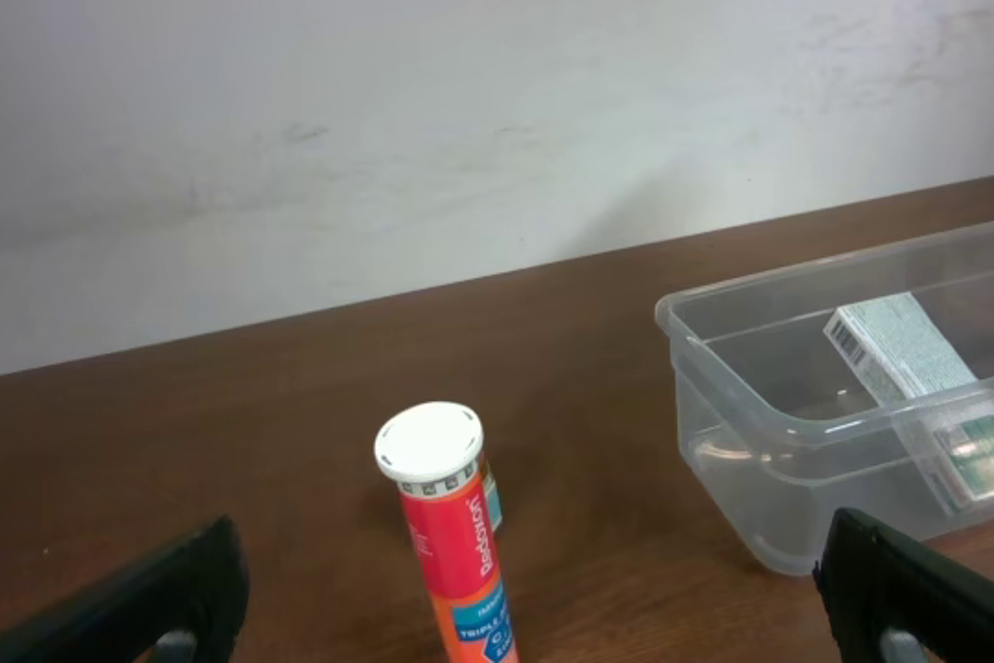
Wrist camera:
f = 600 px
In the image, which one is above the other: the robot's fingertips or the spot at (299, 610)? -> the robot's fingertips
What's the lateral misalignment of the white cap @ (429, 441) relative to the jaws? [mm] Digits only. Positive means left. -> 33
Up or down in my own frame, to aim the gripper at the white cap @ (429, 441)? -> down
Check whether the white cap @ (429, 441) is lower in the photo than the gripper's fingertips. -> no
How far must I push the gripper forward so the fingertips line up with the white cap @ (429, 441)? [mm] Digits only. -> 81
